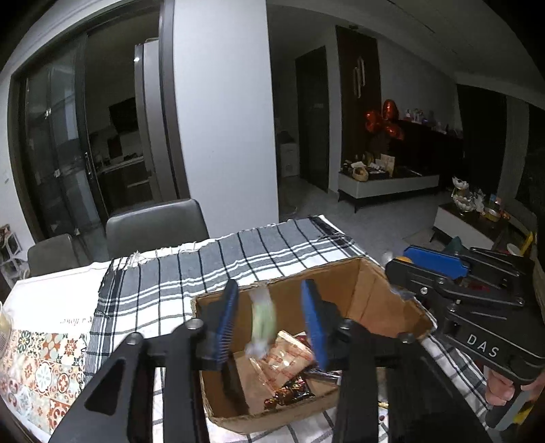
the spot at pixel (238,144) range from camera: 1.21 m
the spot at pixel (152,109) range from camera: 1.04 m
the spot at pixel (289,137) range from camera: 3.37 m
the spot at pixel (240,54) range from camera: 0.92 m
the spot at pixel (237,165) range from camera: 1.28 m
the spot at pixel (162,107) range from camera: 0.99 m
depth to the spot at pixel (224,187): 1.32 m
